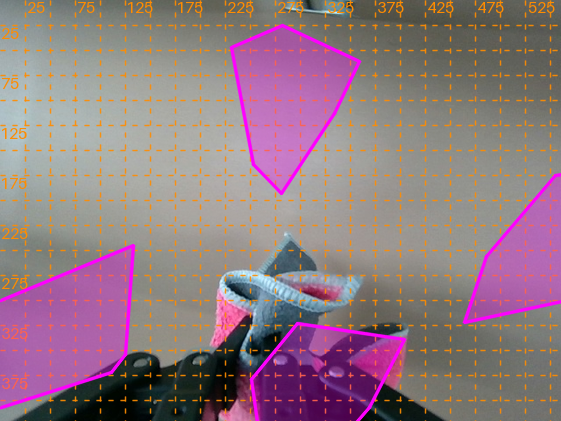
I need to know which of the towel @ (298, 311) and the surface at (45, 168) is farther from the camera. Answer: The surface at (45, 168) is the farther one.
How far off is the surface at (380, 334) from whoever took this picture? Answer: Maybe 0.169 m.
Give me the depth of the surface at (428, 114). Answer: Maybe 0.404 m.
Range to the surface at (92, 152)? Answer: 0.512 m.
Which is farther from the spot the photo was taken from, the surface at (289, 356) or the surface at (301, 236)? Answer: Looks like the surface at (301, 236).
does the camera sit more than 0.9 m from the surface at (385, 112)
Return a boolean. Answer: False
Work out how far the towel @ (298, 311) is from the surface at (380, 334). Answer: About 0.056 m, straight-line.
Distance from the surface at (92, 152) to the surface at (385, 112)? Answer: ~0.427 m
